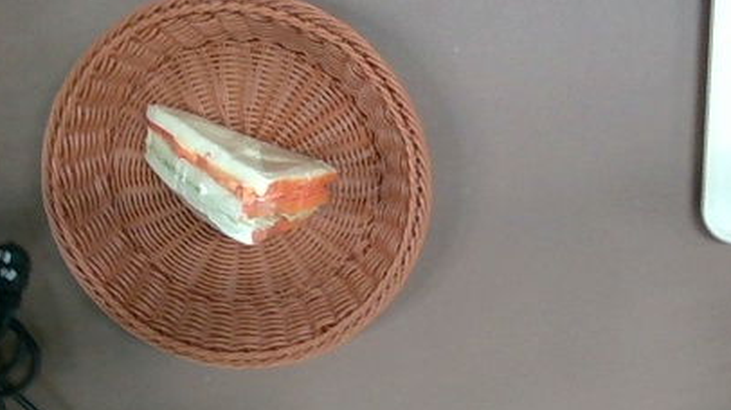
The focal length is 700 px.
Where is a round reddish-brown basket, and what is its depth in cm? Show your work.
Pixel: (116, 252)
Edge pixels: (42, 178), (431, 178)
Span in pixels = 431 - 42 = 389 px
Actual span ≈ 28.8 cm
Distance from the camera = focal length · actual span / span in pixels = 700 · 28.8 / 389 = 51.8 cm
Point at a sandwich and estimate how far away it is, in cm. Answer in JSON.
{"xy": [234, 169], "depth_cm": 49.9}
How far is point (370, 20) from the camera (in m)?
0.54
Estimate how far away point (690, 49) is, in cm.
55.2
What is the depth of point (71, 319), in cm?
60.0
